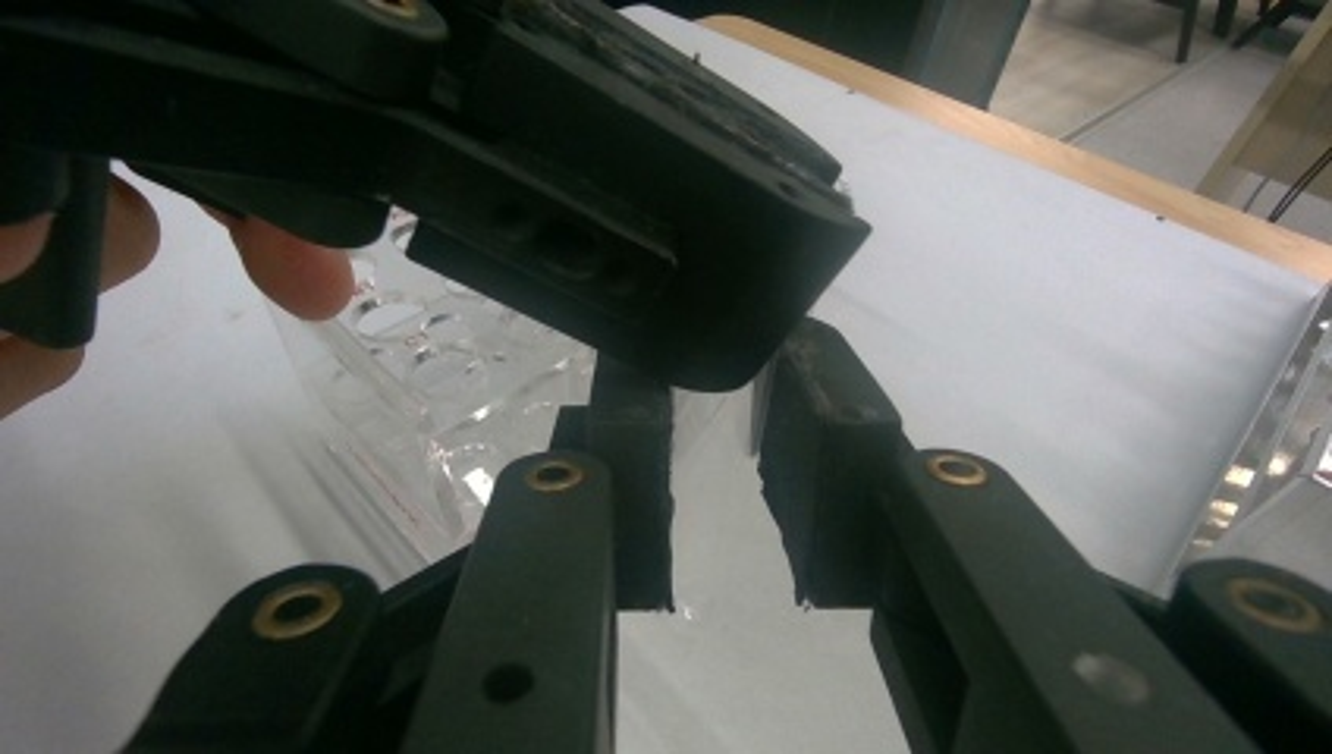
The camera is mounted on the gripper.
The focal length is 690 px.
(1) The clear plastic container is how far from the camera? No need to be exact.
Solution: 15 cm
